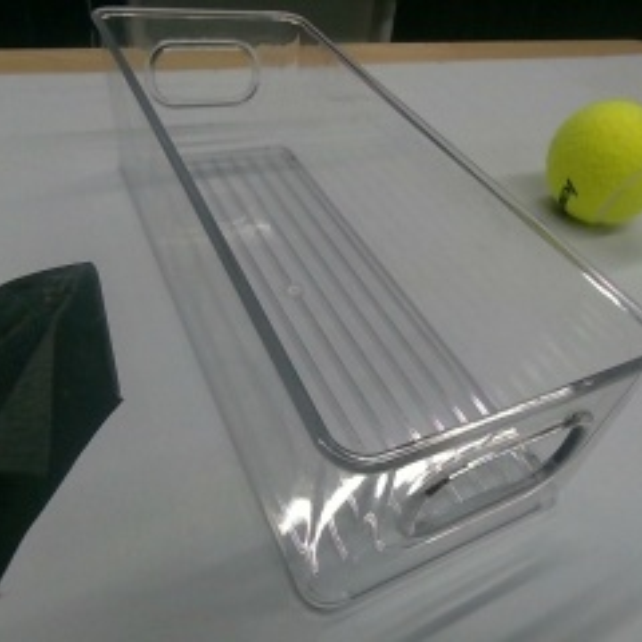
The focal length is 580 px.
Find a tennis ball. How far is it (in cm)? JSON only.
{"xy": [608, 172], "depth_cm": 29.9}
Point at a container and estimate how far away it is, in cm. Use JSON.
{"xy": [423, 351], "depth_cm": 23.7}
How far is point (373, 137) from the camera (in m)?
0.25
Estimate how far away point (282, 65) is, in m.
0.30
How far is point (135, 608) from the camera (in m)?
0.15
